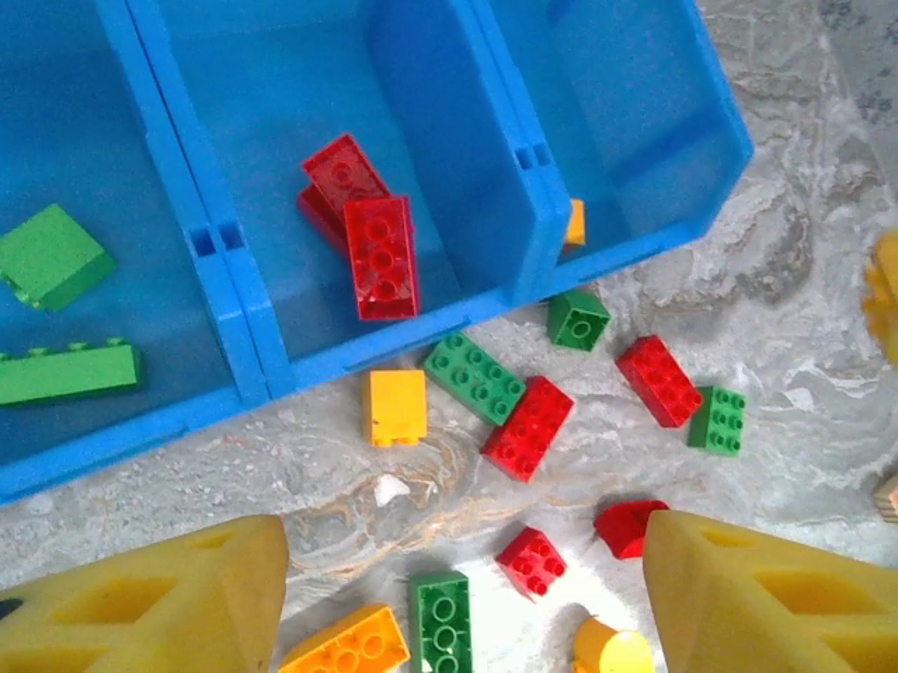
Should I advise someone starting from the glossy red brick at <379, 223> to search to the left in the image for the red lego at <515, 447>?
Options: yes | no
no
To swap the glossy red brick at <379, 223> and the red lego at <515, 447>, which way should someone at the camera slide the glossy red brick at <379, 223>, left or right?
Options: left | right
right
